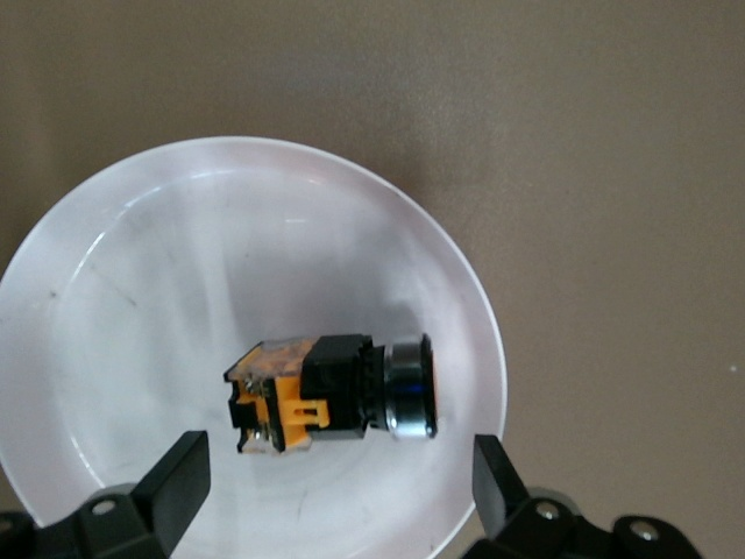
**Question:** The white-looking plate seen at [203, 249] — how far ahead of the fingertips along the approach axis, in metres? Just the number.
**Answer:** 0.011

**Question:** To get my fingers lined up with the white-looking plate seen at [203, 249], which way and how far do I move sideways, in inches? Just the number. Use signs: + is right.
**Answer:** -2.1

